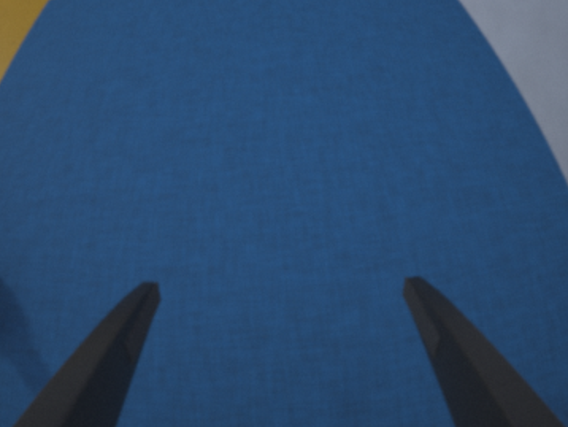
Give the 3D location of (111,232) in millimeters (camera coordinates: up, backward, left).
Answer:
(-11, -193, 90)

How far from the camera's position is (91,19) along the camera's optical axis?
0.29 m

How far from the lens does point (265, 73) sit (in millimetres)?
246

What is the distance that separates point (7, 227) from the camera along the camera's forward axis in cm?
19.5

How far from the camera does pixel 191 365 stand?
0.529 ft

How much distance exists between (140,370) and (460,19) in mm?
333

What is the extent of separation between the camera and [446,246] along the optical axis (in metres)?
0.18

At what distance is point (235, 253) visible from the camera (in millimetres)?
187

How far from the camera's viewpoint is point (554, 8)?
1.232 ft

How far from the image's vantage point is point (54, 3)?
319mm

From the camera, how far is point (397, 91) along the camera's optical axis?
0.774 feet

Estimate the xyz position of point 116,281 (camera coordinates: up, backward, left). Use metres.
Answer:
(-0.034, -0.180, 0.081)

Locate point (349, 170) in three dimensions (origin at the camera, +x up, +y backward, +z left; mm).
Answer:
(23, -208, -35)
